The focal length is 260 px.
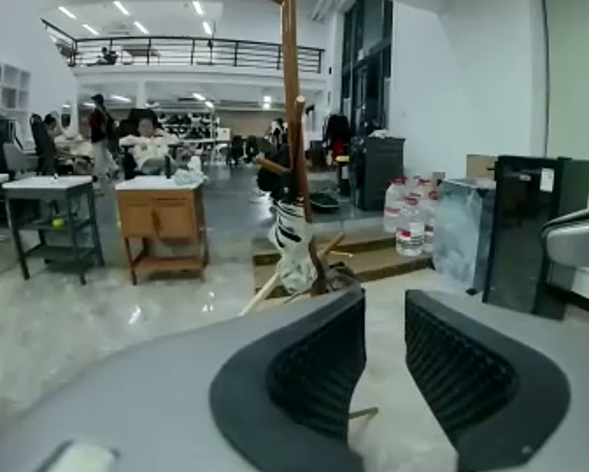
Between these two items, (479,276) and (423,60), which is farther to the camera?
(423,60)

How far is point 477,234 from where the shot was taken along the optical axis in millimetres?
1509

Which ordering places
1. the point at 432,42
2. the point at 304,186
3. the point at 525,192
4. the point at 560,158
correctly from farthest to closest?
the point at 432,42, the point at 525,192, the point at 560,158, the point at 304,186

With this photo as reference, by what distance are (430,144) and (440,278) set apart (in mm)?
1592

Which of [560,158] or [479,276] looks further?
[479,276]

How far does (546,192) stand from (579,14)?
156.3 cm

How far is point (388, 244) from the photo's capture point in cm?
234.8

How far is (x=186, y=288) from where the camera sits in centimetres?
214.1

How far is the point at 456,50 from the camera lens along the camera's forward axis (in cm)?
184.5

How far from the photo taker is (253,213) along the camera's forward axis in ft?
10.10

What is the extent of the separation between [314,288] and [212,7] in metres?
8.27

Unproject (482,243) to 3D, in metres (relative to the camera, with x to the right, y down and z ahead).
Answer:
(1.246, 0.110, 1.518)

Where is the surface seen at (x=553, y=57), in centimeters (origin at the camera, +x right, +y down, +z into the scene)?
(187.1, -127.8, 102.9)

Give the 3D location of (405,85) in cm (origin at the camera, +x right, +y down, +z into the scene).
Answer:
(137.3, -195.7, 285.2)

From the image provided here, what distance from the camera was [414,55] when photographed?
2543 millimetres

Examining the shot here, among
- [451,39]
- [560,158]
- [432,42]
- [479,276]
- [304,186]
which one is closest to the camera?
[304,186]

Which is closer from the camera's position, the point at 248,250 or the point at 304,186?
the point at 304,186

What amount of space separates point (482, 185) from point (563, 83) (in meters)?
1.05

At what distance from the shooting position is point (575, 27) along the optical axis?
753 mm

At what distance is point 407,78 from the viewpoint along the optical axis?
9.172ft

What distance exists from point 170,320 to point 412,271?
1.80 metres

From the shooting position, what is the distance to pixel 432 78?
2.32 m

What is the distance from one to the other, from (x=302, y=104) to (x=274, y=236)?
278mm
